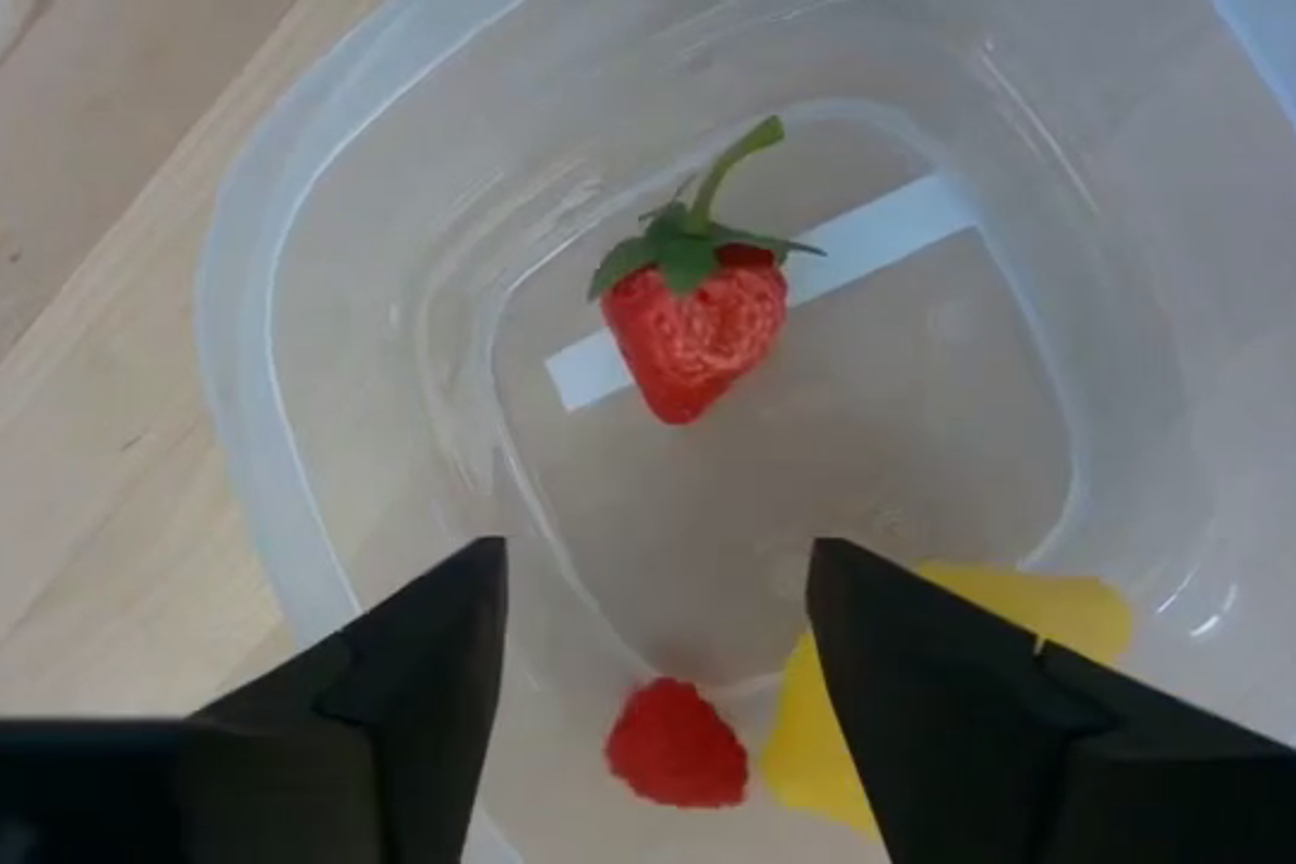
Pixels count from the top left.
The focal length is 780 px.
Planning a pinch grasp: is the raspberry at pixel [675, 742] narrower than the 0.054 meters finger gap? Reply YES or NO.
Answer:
YES
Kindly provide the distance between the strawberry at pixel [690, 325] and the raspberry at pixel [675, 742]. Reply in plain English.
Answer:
They're about 0.086 meters apart.
